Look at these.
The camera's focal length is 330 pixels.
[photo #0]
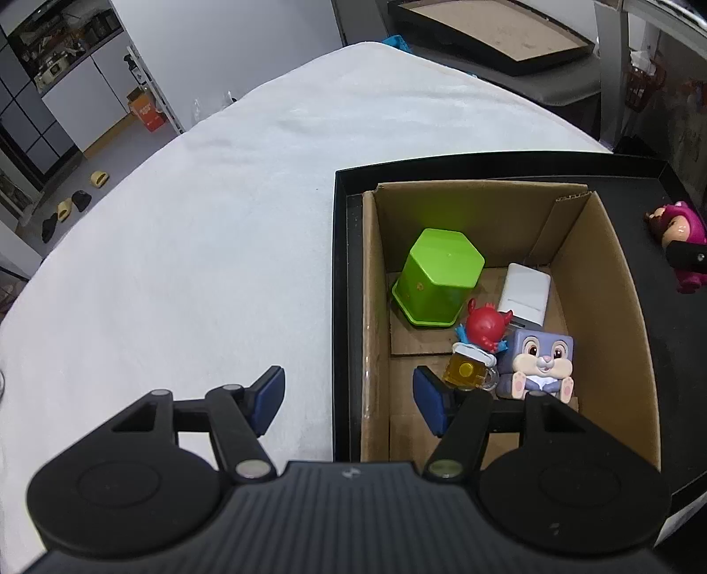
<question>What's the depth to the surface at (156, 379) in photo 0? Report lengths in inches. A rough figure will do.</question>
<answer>approximately 11 inches</answer>
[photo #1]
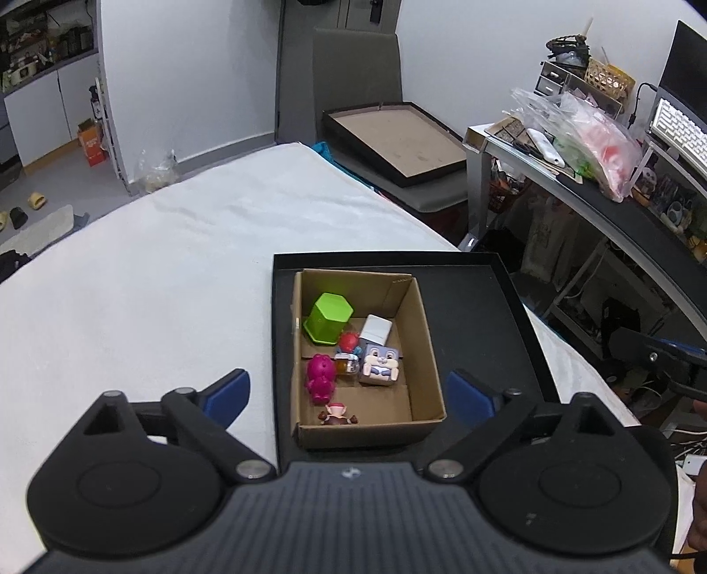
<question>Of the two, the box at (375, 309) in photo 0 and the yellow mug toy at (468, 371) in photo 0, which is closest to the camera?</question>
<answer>the box</answer>
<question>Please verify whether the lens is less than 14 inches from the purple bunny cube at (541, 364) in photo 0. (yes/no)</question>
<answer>yes</answer>
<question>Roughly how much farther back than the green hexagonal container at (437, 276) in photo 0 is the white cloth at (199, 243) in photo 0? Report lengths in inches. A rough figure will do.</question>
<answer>approximately 6 inches</answer>
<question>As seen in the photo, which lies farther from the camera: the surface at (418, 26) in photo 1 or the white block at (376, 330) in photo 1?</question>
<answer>the surface at (418, 26) in photo 1</answer>
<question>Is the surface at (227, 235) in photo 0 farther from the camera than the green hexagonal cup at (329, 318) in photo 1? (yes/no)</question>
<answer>no</answer>
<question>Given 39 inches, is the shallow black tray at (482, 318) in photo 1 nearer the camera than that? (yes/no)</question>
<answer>yes</answer>
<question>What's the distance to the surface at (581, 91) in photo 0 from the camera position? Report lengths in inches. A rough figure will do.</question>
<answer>approximately 17 inches</answer>
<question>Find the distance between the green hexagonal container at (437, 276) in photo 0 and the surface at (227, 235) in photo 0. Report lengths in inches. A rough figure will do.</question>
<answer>approximately 10 inches</answer>
